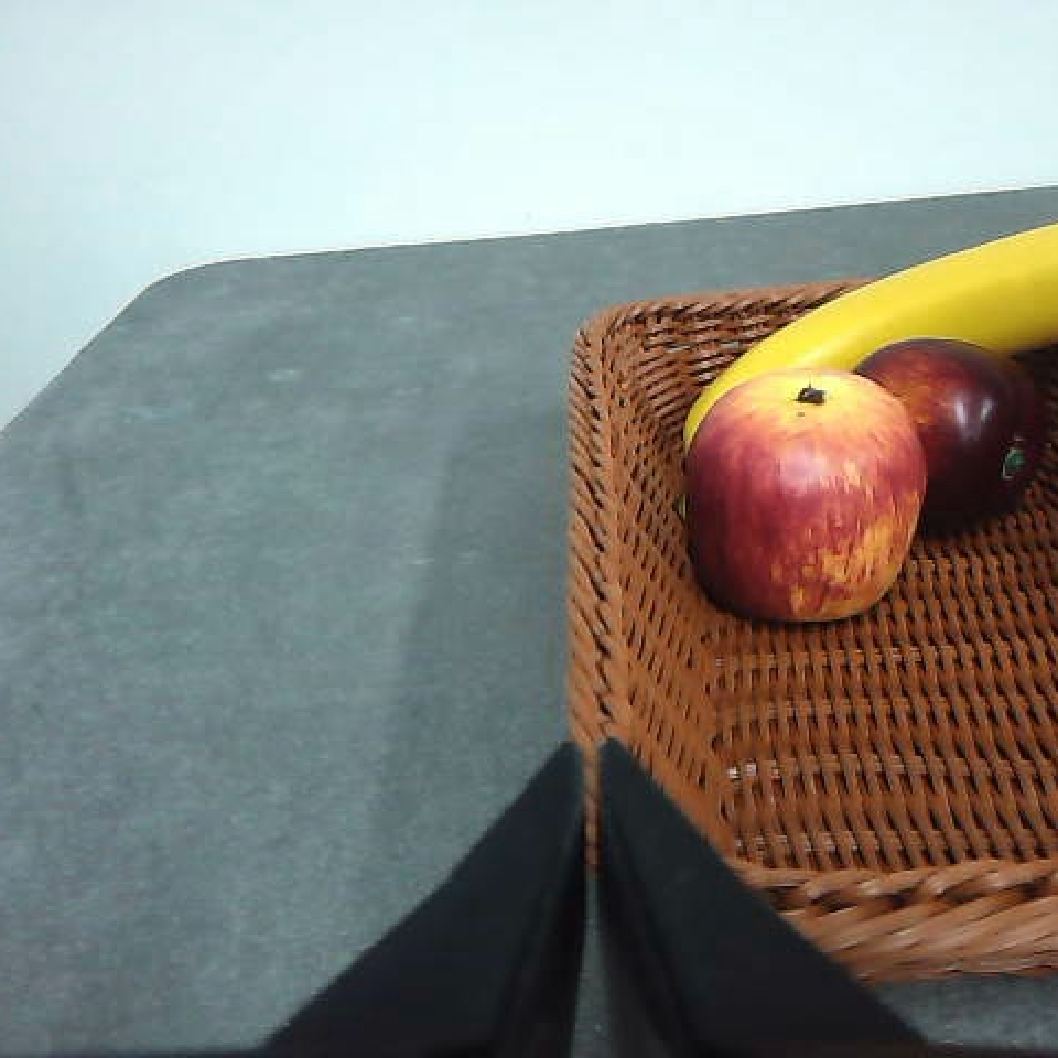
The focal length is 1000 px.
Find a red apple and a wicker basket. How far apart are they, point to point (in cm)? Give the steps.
Red apple: at (803, 468), depth ≈ 27.3 cm
Wicker basket: at (1008, 770), depth ≈ 25.8 cm
Gap in the image plane ≈ 9.3 cm
Depth gap = 27.3 - 25.8 = 1.5 cm
Straight-line distance = sqrt(gap in the image plane^2 + depth gap^2) = sqrt(9.3^2 + 1.5^2) = 9.4 cm
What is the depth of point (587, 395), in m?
0.342
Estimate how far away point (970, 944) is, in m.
0.177
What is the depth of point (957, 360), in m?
0.326
